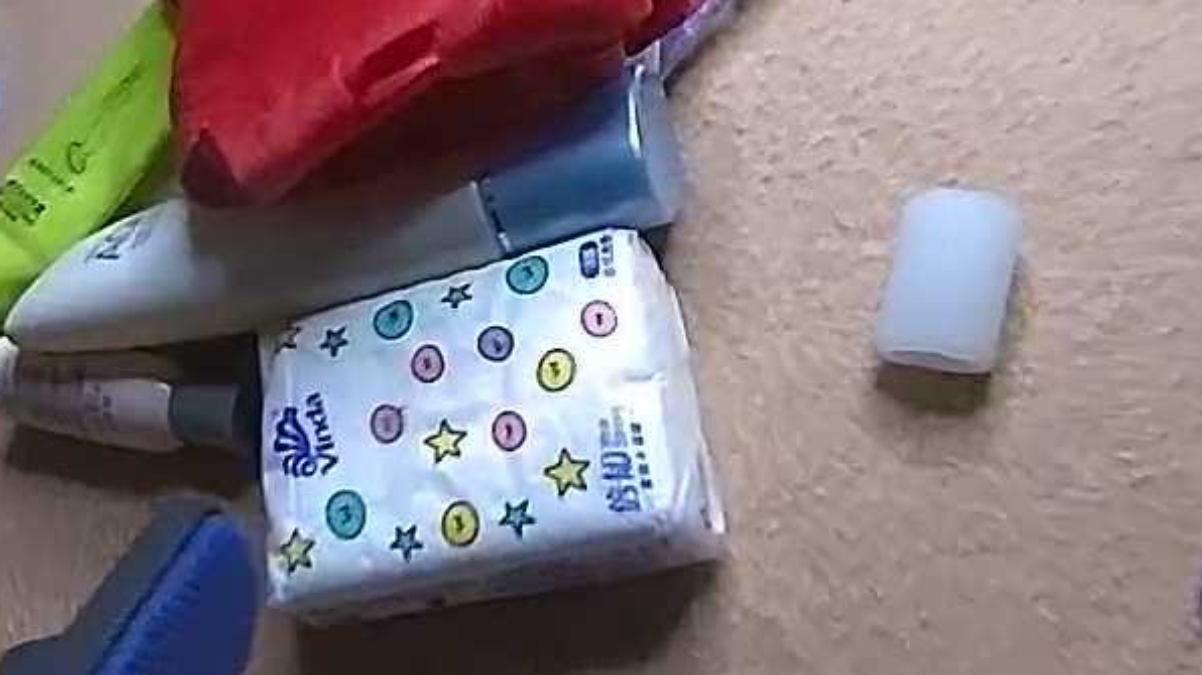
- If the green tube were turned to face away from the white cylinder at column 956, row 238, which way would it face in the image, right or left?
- Left
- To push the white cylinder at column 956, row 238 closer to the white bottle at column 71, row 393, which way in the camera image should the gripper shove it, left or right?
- Left
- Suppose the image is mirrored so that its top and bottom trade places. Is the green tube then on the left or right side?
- Left
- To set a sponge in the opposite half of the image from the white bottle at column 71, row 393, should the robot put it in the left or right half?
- Right
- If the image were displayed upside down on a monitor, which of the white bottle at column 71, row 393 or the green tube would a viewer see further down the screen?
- The green tube
